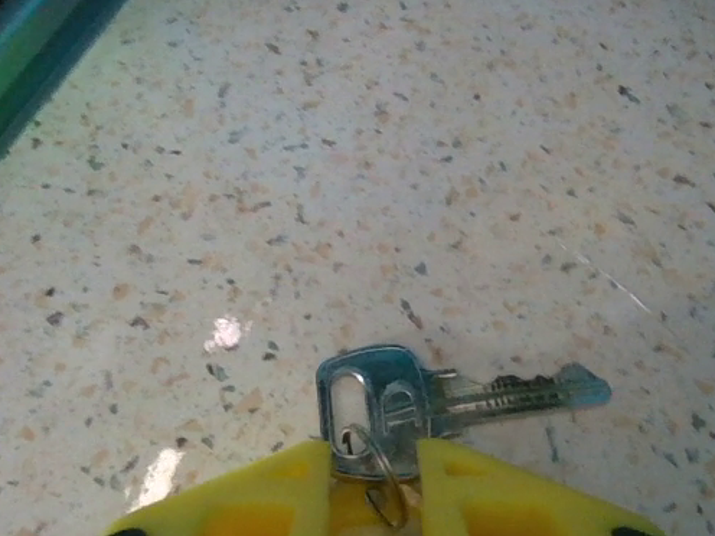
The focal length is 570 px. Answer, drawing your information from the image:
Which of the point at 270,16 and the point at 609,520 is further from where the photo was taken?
the point at 270,16

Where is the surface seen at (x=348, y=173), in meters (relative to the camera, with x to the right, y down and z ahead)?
(-0.002, -0.021, 0.127)

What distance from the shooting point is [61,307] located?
115 mm

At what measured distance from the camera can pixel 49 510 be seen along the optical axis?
98 millimetres

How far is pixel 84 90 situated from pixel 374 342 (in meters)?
0.099

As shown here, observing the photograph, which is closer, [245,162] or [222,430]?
[222,430]

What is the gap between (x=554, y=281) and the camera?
4.45 inches

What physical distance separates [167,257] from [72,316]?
0.022 meters

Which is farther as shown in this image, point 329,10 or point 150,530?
point 329,10

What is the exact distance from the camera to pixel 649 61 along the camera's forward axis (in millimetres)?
138

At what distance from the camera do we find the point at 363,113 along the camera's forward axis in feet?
0.441

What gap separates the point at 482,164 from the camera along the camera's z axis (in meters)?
0.126

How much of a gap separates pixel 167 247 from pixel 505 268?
0.232 feet

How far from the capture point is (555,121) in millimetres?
131

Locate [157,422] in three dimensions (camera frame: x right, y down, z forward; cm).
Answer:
(-3.7, 2.8, 10.4)

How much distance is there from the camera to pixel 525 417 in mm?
102

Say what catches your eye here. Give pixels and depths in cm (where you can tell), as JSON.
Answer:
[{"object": "small wire ring", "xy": [391, 490]}, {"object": "silver key", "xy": [480, 395], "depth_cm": 10.4}]

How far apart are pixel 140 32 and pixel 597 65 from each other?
4.70 inches
